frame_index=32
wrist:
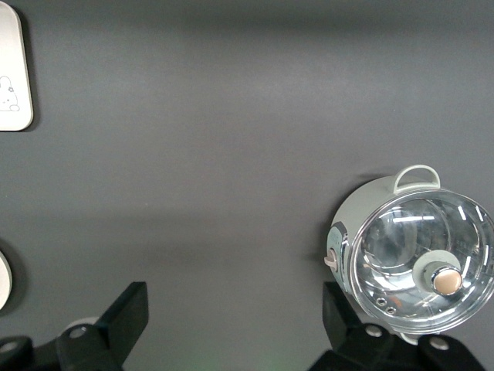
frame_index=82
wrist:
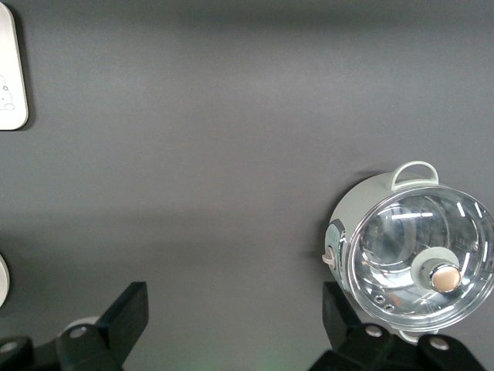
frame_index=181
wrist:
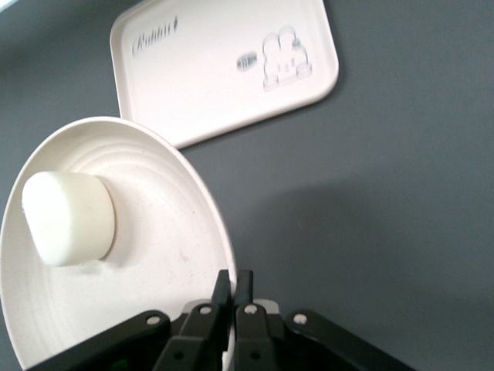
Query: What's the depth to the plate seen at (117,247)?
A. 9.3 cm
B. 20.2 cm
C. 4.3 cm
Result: B
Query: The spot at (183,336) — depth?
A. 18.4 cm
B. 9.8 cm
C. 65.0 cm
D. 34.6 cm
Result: B
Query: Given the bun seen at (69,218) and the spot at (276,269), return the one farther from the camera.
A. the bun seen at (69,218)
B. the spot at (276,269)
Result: B
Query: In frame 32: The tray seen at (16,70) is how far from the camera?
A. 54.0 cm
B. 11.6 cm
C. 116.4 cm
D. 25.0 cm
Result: A
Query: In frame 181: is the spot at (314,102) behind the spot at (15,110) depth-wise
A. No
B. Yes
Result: A
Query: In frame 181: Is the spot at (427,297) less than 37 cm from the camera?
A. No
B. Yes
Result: B
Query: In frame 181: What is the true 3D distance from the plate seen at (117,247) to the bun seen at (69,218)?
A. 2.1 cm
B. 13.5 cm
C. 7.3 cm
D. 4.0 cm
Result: D
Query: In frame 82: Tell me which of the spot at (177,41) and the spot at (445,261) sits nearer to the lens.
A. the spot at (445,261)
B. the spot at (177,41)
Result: A
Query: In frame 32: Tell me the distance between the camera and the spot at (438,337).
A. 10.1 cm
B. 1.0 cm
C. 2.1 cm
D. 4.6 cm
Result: A
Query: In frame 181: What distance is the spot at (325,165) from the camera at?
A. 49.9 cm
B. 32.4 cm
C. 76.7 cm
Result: B
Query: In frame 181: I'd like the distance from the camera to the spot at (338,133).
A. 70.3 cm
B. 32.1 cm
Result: B
